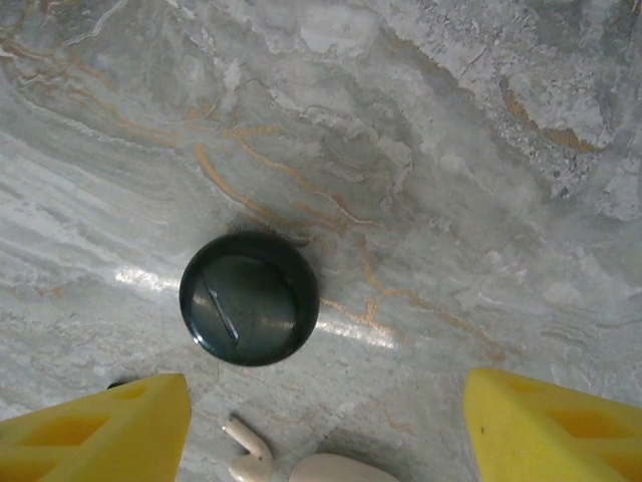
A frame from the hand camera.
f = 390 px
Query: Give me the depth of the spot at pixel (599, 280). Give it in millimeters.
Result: It's about 137 mm away.
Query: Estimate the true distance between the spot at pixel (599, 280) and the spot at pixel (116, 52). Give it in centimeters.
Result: The distance is about 18.6 cm.
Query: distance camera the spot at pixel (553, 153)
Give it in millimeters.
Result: It's about 128 mm away.
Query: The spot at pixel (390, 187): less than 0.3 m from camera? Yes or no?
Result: Yes
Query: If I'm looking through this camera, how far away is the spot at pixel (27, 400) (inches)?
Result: About 7.0 in.
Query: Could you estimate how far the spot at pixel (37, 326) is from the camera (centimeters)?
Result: Approximately 16.7 cm.
